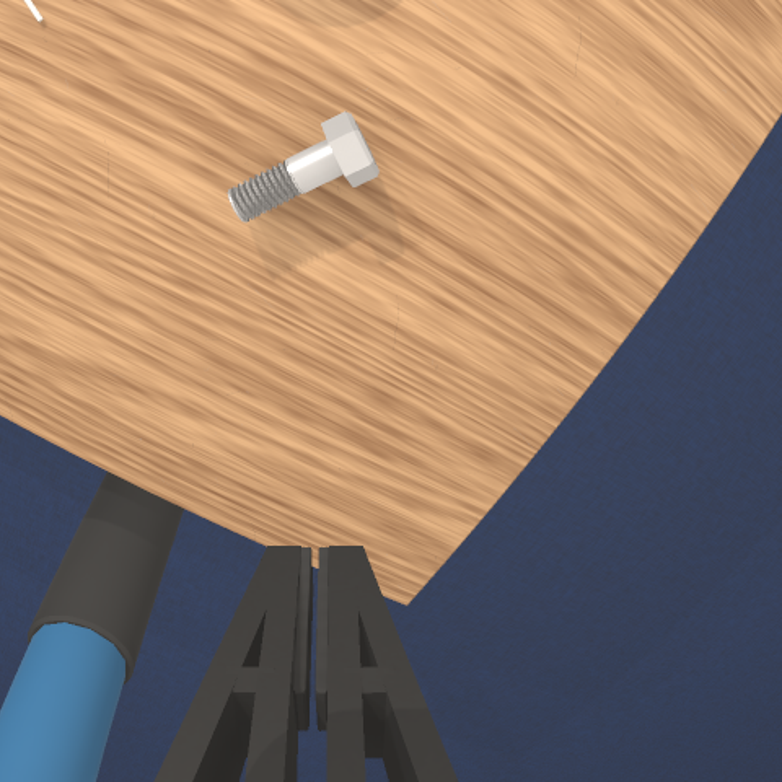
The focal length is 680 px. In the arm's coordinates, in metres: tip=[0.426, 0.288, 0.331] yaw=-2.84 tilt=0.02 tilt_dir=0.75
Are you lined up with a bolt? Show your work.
Bolt: pixel (308, 170)
Where the gripper would land: (342, 180)
Error right in the image ≈ -0.016 m
Error up in the image ≈ 0.009 m
Image right, in the arm's axes = (cos(yaw), sin(yaw)) = (cos(-2.84), sin(-2.84)) = (-0.955, -0.297)
Image up, in the arm's axes = (-sin(yaw), cos(yaw)) = (0.297, -0.955)
Move = error right × image right + error up × image up = -0.016 × (-0.955, -0.297) + 0.009 × (0.297, -0.955) = (0.018, -0.004) m
Target = tip + move = (0.426, 0.288) + (0.018, -0.004) = (0.444, 0.284) m
Distance to move = √(0.018² + (-0.004)²) = 0.018 m
Lined up (within 0.02 m)? 0.018 < 0.02, so yes
